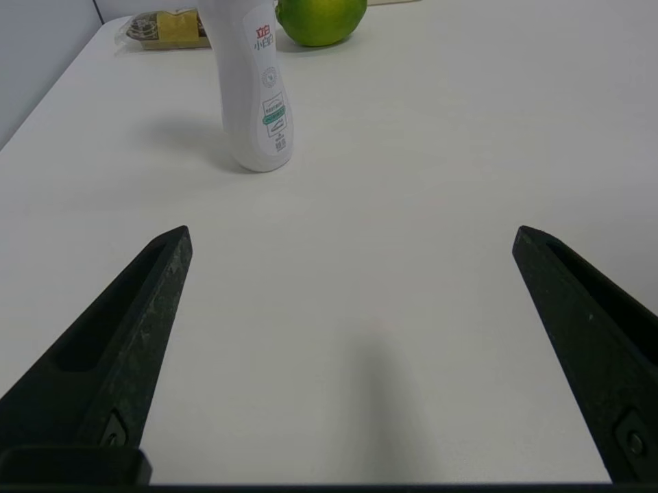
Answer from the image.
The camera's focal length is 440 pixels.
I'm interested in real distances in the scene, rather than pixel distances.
> Based on this photo, what's the distance between the spot at pixel 182,370 and the spot at pixel 234,223? Tell me briefly.
Roughly 3.9 inches in a straight line.
> Based on this photo, what's the distance between the spot at pixel 112,144 and the spot at pixel 72,408? Tell me briefly.
Roughly 12.6 inches in a straight line.
> Based on this photo, what's the distance between the spot at pixel 212,257 and the spot at pixel 478,446? Tell me briefly.
Roughly 6.4 inches in a straight line.
> Is the spot at pixel 182,370 nearer to the point the photo was taken from than the spot at pixel 234,223? Answer yes or no.
Yes.
> From where this photo was taken, how far away is the spot at pixel 328,253? Tell me briefly.
It's 9.6 inches away.
